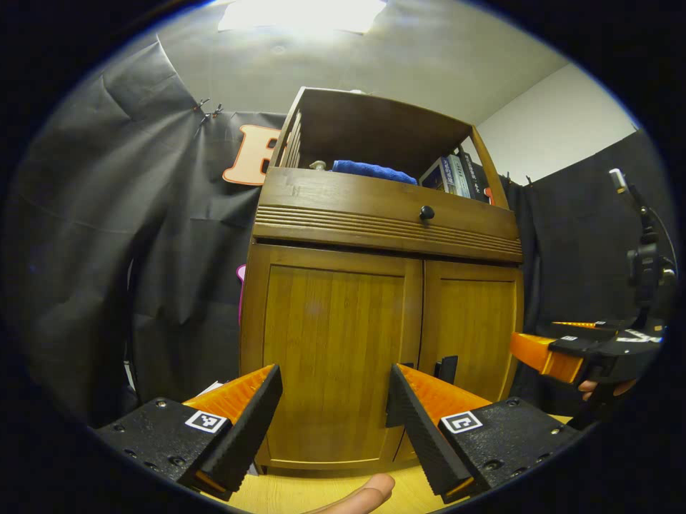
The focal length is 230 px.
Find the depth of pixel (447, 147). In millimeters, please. roughly 659 millimeters
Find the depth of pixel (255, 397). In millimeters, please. roughly 94 millimeters
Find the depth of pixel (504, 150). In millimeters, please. roughly 1158 millimeters
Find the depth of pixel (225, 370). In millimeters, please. roughly 568 millimeters
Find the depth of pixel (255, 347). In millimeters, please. roughly 265 millimeters
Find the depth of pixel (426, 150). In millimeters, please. roughly 693 millimeters
